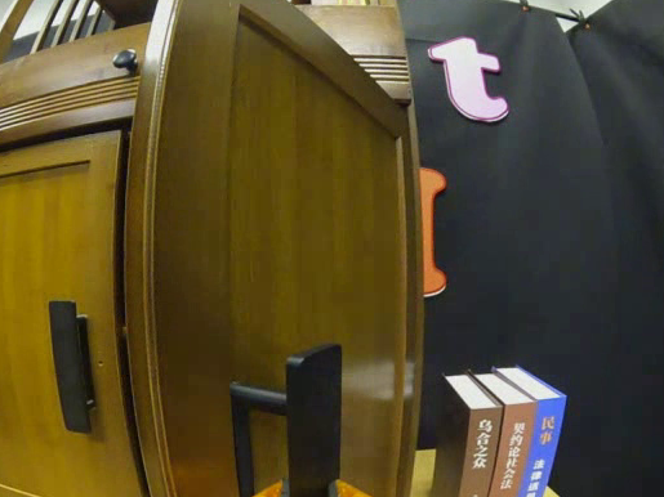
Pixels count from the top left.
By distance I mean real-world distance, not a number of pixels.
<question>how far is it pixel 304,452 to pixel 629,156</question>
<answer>Approximately 112.0 cm</answer>
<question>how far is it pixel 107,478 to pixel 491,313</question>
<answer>Approximately 83.9 cm</answer>
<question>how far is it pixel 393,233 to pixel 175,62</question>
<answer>Approximately 26.1 cm</answer>
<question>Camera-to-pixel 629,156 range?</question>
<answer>Approximately 83.9 cm</answer>
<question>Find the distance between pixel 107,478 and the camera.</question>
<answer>Approximately 35.4 cm</answer>
